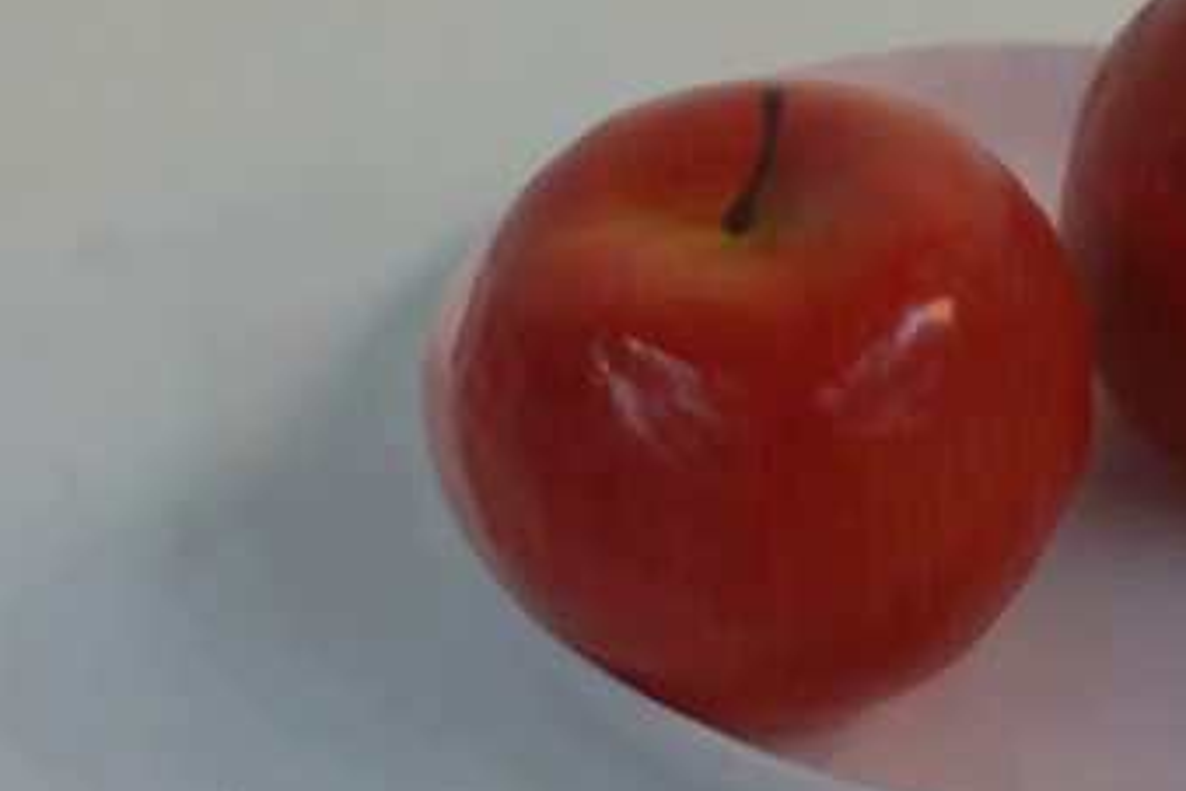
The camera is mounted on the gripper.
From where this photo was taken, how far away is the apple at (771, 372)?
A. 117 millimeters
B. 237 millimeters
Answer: B.
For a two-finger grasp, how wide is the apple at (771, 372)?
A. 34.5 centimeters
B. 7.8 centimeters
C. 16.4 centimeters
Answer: B.
